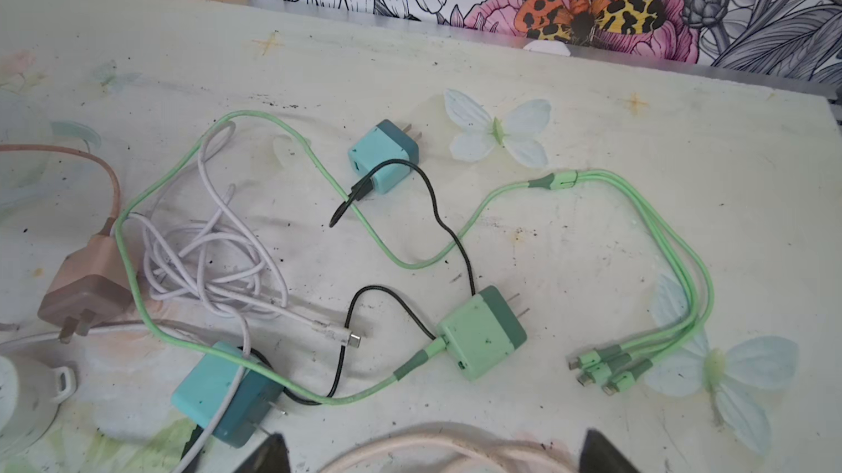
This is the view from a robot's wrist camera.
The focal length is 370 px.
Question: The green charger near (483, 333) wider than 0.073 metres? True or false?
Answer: False

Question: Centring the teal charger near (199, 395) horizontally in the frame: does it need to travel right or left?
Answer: Right

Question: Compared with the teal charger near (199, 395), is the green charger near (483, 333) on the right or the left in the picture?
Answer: Right

